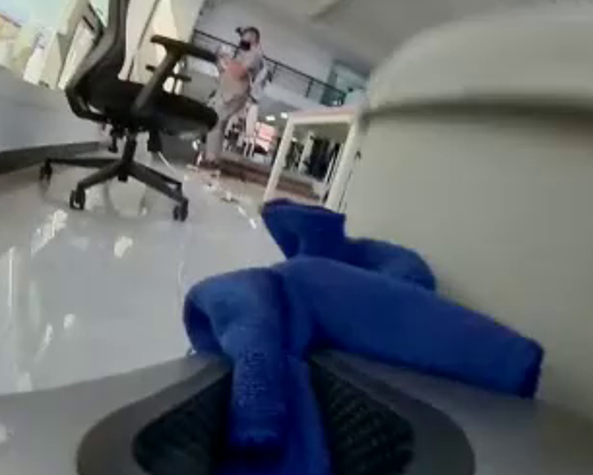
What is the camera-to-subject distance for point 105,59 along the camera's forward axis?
2.434 feet

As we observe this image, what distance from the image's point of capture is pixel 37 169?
102.0 centimetres

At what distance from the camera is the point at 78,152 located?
5.310 ft

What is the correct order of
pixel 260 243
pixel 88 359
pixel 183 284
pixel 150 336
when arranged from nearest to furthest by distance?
pixel 88 359, pixel 150 336, pixel 183 284, pixel 260 243

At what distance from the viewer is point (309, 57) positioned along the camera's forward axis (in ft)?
14.010

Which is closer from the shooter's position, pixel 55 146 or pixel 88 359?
pixel 88 359

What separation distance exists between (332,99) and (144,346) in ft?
16.093

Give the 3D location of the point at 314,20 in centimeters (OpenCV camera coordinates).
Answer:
(32.7, -343.0, 391.9)

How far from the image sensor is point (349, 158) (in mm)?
1412

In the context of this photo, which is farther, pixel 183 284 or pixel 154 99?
pixel 154 99

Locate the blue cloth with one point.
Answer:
[355,328]

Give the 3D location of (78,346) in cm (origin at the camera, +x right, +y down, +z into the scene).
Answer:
(-31.1, 16.4, 35.4)

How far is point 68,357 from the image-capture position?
1.068ft

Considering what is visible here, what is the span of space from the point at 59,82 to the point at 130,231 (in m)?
1.556

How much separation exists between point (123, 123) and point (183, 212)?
1.355 ft

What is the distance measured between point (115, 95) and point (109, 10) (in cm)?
30.1

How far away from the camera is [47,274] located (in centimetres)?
46.6

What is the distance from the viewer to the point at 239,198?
6.892 feet
